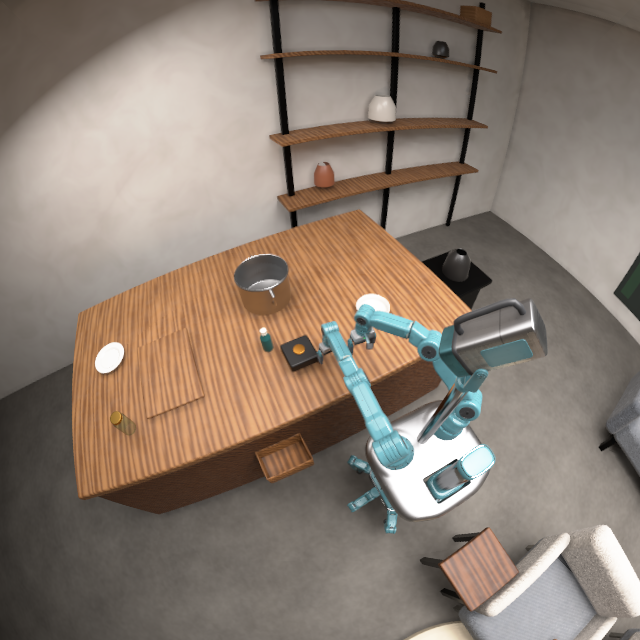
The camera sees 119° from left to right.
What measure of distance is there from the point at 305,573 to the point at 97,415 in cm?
165.9

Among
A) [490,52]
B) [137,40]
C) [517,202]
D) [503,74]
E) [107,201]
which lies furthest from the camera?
[517,202]

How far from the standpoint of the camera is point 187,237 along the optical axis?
8.296ft

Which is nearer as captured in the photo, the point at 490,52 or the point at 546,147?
the point at 490,52

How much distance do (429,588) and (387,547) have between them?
453mm

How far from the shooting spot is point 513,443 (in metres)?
2.047

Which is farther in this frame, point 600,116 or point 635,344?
point 635,344

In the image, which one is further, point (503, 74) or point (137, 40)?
point (503, 74)

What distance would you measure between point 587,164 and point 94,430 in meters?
5.403

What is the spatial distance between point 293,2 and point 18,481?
4.975 meters

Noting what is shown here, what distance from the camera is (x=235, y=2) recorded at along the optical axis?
1.273 meters

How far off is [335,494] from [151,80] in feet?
10.564

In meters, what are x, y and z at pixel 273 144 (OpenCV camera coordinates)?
(-0.392, -1.481, 2.290)

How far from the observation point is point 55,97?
114.4 centimetres

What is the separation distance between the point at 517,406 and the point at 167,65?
3869 millimetres

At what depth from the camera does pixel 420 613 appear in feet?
4.282

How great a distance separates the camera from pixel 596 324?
275.9 cm

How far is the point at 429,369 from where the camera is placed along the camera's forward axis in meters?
1.964

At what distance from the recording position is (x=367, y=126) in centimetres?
230.4

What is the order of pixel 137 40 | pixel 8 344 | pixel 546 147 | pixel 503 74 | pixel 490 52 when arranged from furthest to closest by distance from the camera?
pixel 546 147 > pixel 503 74 > pixel 490 52 > pixel 8 344 > pixel 137 40

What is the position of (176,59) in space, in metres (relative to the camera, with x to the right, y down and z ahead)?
(-1.002, -1.820, 1.436)

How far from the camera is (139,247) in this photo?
2343mm

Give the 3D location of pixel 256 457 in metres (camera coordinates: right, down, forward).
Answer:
(-0.374, 0.810, 1.666)
